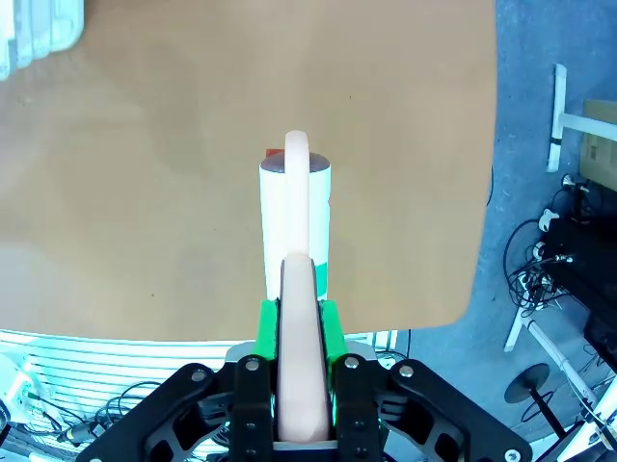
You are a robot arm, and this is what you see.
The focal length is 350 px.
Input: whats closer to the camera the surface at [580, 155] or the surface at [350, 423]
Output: surface at [350, 423]
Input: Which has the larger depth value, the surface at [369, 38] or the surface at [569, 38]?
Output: surface at [569, 38]
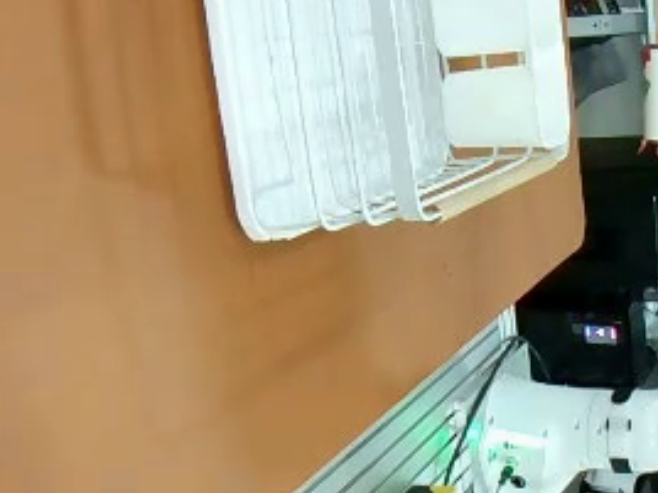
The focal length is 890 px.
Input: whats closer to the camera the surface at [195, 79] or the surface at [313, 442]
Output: surface at [195, 79]
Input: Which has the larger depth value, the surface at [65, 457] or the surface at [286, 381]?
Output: surface at [286, 381]
